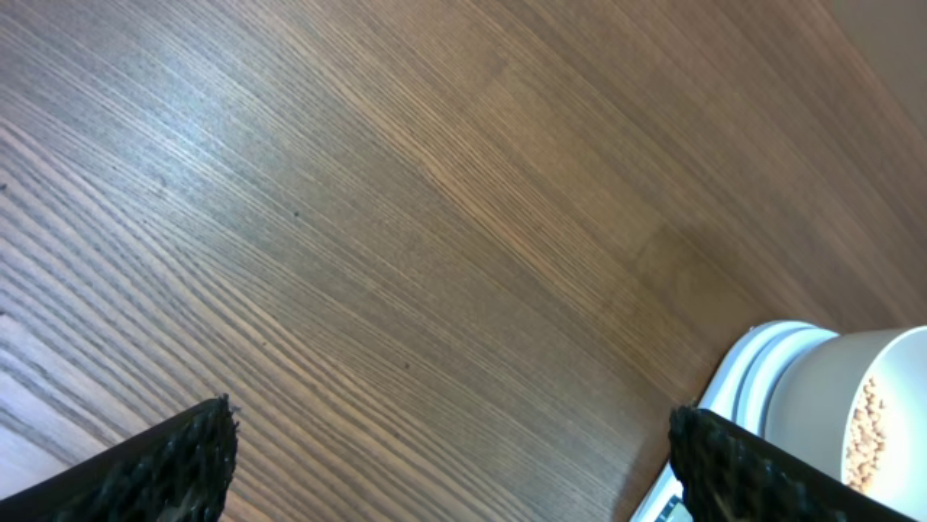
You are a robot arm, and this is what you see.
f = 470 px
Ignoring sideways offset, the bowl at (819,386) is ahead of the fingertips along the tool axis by 15.6 cm.
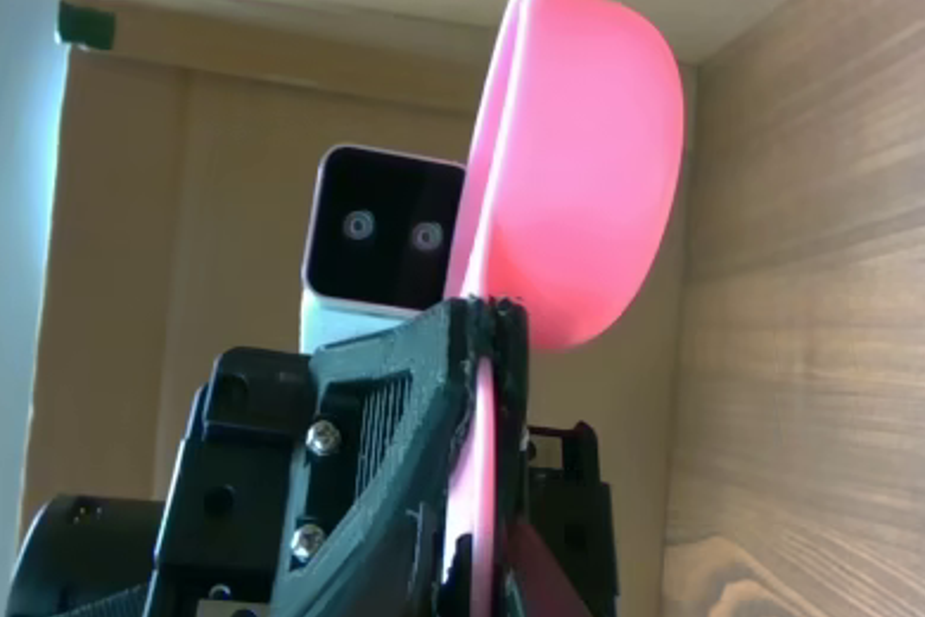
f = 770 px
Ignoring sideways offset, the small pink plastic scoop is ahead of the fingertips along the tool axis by 4.7 cm.
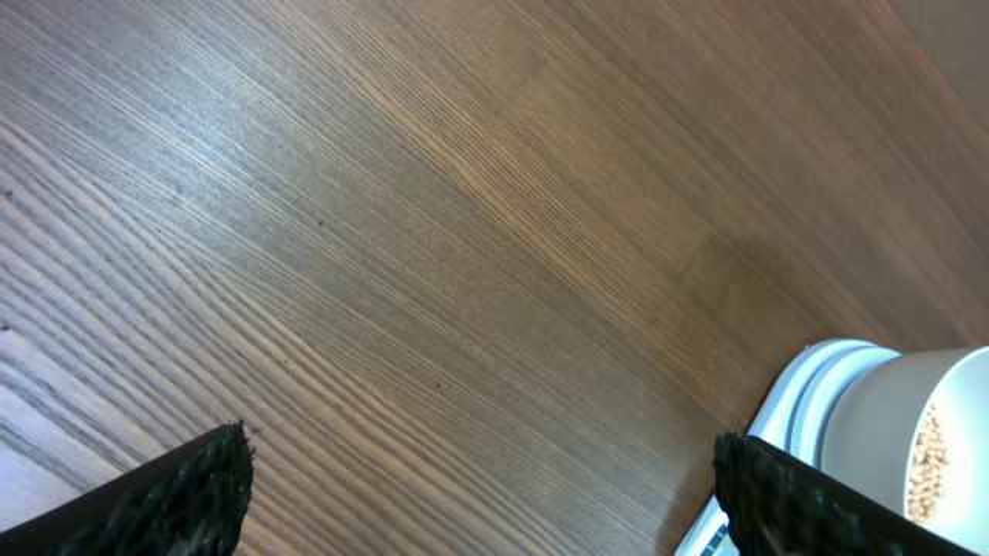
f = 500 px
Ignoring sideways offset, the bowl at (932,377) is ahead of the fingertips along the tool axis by 15.0 cm.
